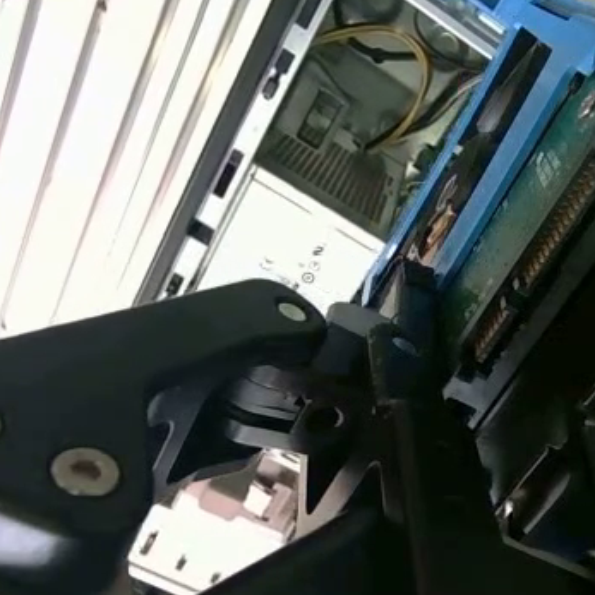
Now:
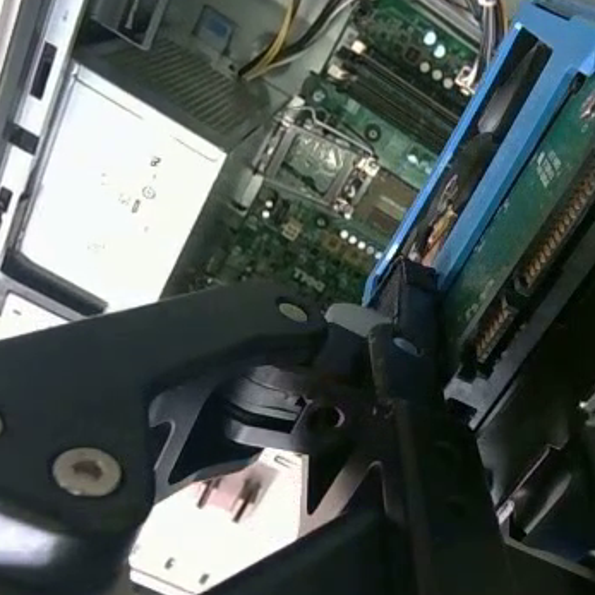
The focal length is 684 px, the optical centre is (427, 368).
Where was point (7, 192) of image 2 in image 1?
[179, 278]
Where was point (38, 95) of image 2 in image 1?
[220, 193]
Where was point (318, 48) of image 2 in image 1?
[437, 125]
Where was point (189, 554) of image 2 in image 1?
hidden
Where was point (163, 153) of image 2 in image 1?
[325, 242]
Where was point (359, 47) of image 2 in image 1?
hidden
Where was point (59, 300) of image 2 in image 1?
hidden
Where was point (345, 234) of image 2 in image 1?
hidden
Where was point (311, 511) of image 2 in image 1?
on the gripper
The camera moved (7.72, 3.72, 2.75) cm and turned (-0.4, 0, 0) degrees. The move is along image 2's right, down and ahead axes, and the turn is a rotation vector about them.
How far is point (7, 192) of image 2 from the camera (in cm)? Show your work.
Same point in image 1: (179, 278)
Lens distortion: small
With the camera's turn undone = (179, 278) rotated by (0.4, 0, 0) degrees = (179, 273)
Shift in x = 179 − 7 = 172 px
Pixels from centre = 179 − 427 = -248 px
Depth = (focal length × move right − pixels from centre × move ahead) / shift = (684 × 7.72 − (-248) × 2.75) / 172 = (5280.48 − (-682)) / 172 = 5962.48 / 172 = 34.7 cm
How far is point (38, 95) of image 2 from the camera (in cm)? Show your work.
Same point in image 1: (220, 193)
Lens distortion: small
With the camera's turn undone = (220, 193) rotated by (0.4, 0, 0) degrees = (220, 188)
Shift in x = 220 − 38 = 182 px
Pixels from centre = 220 − 427 = -207 px
Depth = (focal length × move right − pixels from centre × move ahead) / shift = (684 × 7.72 − (-207) × 2.75) / 182 = (5280.48 − (-569.25)) / 182 = 5849.73 / 182 = 32.1 cm
